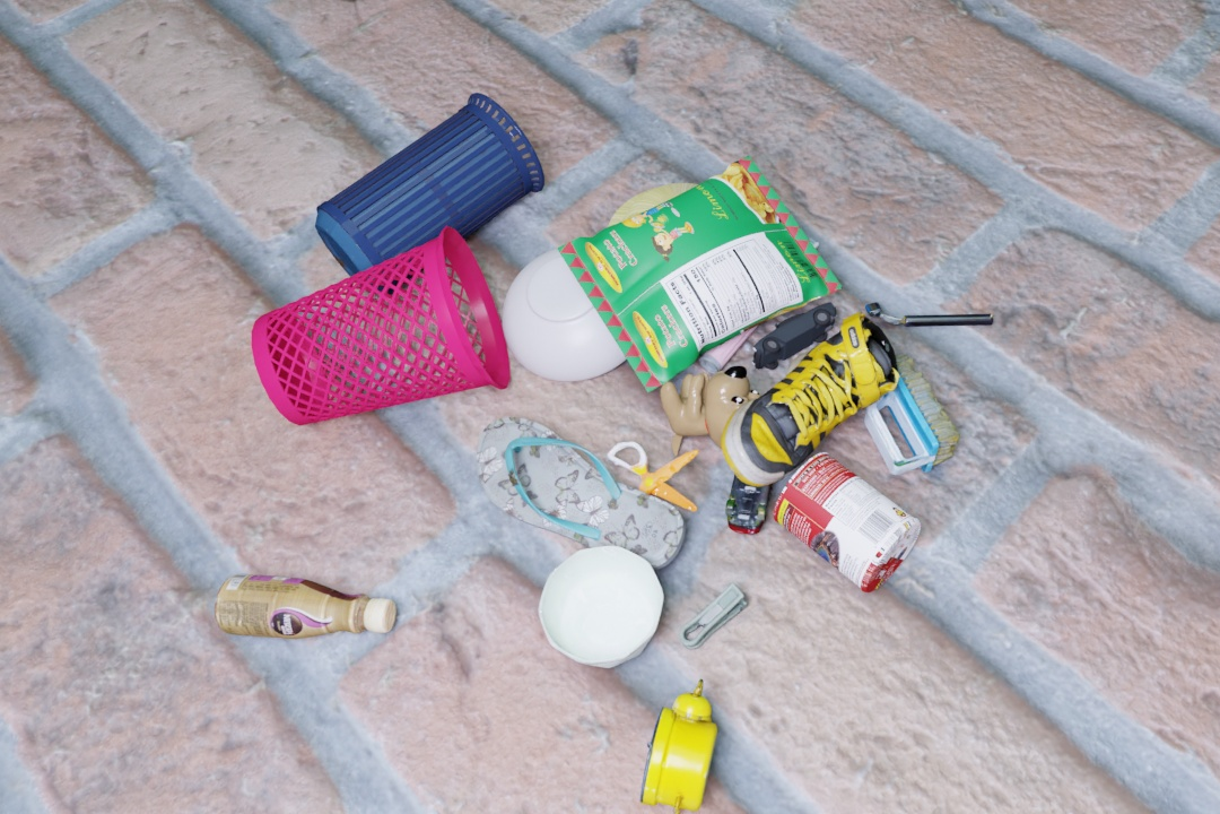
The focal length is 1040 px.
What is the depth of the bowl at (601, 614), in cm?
99.0
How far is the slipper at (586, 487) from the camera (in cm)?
105.5
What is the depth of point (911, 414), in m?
1.067
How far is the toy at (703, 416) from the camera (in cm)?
108.2
